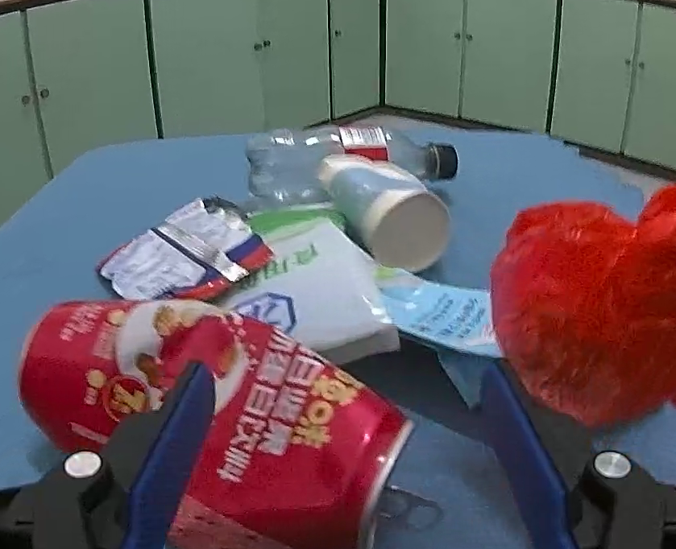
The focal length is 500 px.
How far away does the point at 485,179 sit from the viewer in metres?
0.413

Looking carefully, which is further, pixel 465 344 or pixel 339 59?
pixel 339 59

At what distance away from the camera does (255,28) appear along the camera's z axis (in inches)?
68.78

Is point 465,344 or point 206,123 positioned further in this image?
point 206,123

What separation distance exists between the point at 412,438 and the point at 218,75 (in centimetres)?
178.0

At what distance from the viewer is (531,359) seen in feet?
0.455

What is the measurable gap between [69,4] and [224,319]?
1.498 m

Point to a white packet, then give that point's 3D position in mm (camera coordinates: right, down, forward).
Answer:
(314, 291), at (-10, 7, 207)

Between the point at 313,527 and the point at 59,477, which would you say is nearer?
the point at 59,477

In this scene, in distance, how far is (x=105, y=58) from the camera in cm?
133.4

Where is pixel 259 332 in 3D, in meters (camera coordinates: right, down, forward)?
(-0.026, 0.019, 0.160)

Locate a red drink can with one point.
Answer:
(226, 420)

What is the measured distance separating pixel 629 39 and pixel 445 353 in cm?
210.3

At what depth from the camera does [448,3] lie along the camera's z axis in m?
2.082

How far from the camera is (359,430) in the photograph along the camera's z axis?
13.0 centimetres

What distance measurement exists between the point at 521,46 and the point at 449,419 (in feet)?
7.289

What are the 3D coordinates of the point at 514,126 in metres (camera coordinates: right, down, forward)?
(0.841, -0.698, 2.179)

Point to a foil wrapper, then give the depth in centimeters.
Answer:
(177, 259), 25.9 centimeters

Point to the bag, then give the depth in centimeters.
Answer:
(612,307), 11.6 centimeters

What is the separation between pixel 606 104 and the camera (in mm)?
1831

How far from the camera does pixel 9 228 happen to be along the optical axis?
359 millimetres
